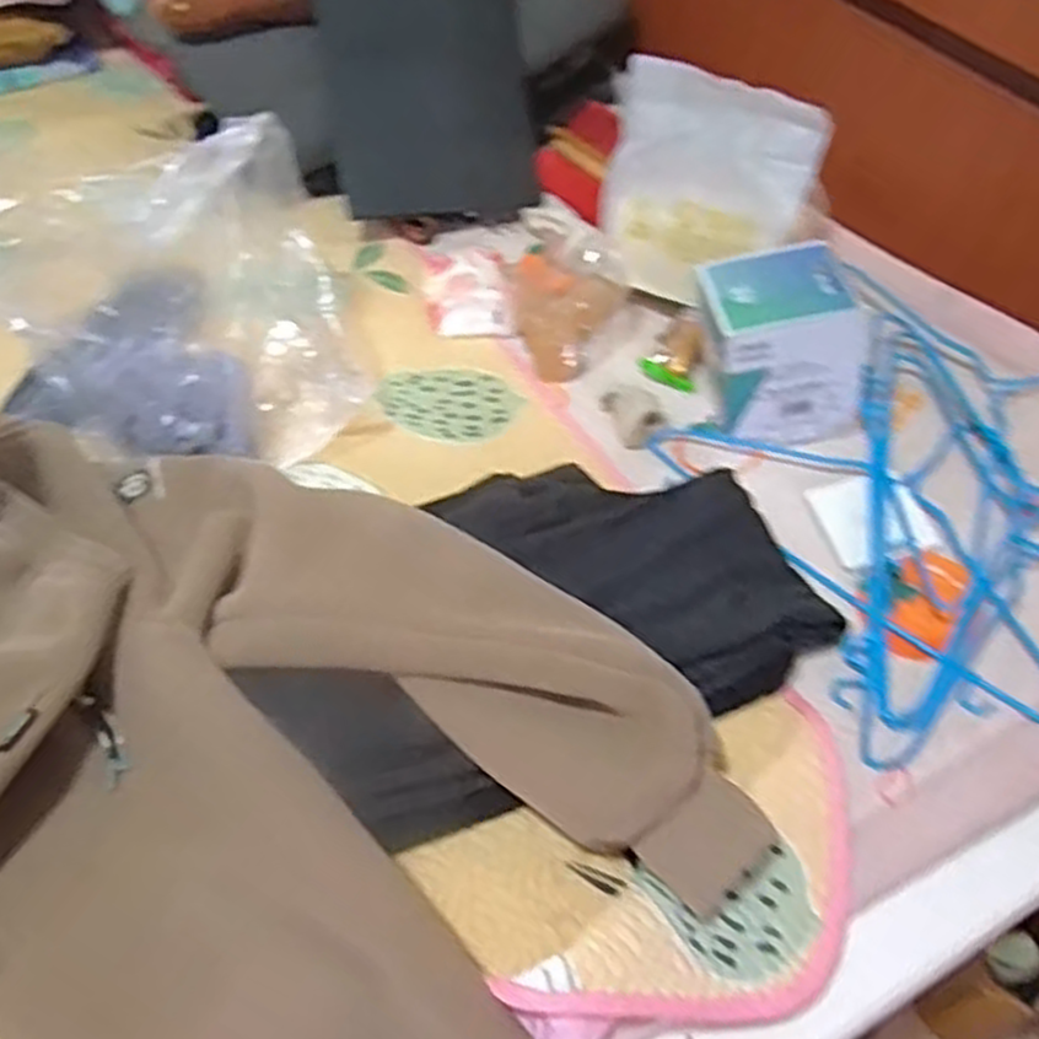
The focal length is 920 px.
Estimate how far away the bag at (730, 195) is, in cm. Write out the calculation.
Endpoints: (737, 80), (670, 301)
Actual span ≈ 24.3 cm
Span in the image = √((737 − 670)² + (301 − 80)²) = 231 px
Depth = focal length × actual span / span in the image = 920 × 24.3 / 231 = 96.8 cm
